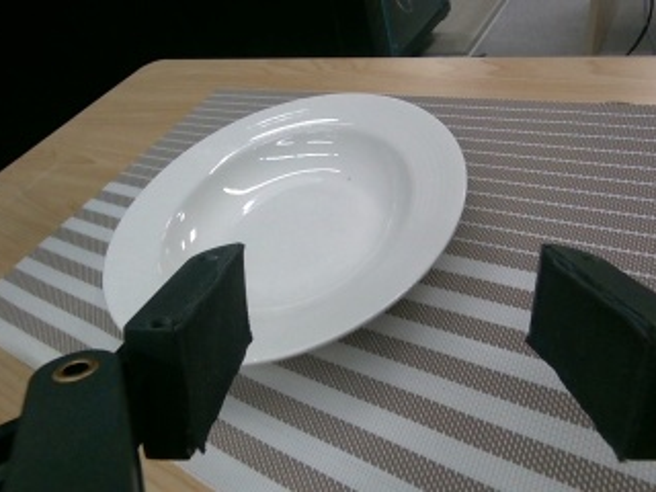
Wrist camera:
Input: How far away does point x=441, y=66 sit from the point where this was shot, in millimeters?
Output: ~374 millimeters
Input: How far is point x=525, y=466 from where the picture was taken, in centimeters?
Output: ~16.2 centimeters
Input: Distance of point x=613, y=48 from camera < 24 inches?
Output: No
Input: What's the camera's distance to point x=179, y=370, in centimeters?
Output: ~7.0 centimeters
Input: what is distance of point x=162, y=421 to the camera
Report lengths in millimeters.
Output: ~73 millimeters
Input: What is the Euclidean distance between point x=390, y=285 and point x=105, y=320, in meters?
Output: ~0.192 meters
